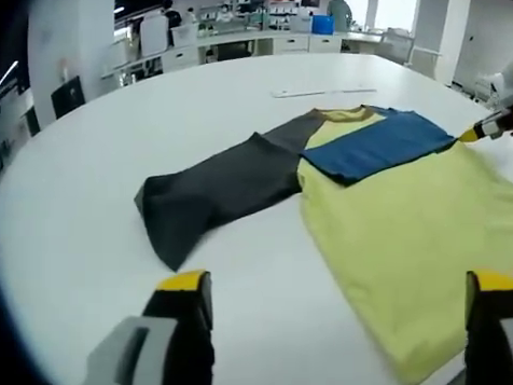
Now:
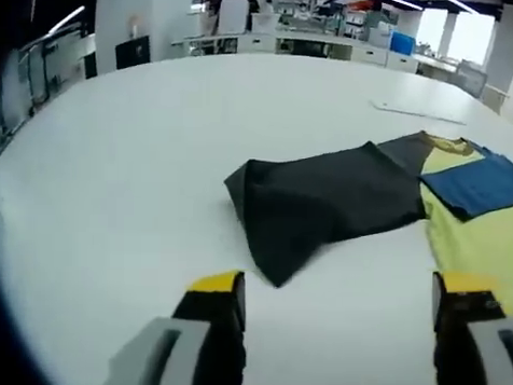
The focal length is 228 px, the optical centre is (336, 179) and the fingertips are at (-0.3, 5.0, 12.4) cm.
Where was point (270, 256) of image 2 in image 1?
[167, 251]
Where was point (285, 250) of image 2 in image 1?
[175, 243]
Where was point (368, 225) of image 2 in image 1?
[241, 209]
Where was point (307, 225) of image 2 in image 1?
[189, 220]
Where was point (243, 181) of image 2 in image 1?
[142, 196]
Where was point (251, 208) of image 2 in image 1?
[149, 217]
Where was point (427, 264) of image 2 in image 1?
[298, 233]
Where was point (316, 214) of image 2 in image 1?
[196, 209]
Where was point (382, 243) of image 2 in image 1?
[254, 221]
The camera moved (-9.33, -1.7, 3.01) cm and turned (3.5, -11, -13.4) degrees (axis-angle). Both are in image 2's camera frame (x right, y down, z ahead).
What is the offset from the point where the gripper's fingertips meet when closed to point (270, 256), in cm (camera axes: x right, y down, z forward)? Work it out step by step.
Same point in image 1: (167, 251)
Lens distortion: too large to triangulate
Depth by eye ≈ 16.8 cm
Right of the camera ≈ -5.2 cm
Down from the camera ≈ 6.1 cm
Offset = (right, down, depth) − fingertips = (-5.2, 6.1, 16.8) − (-0.3, 5.0, 12.4) = (-4.9, 1.1, 4.4) cm
Between the fingers? no
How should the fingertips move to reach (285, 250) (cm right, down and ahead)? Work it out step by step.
Same point in image 1: (175, 243)
Lens distortion: too large to triangulate
Depth by eye ≈ 17.5 cm
Right of the camera ≈ -4.2 cm
Down from the camera ≈ 5.8 cm
Offset = (right, down, depth) − fingertips = (-4.2, 5.8, 17.5) − (-0.3, 5.0, 12.4) = (-3.9, 0.8, 5.1) cm
Between the fingers? no
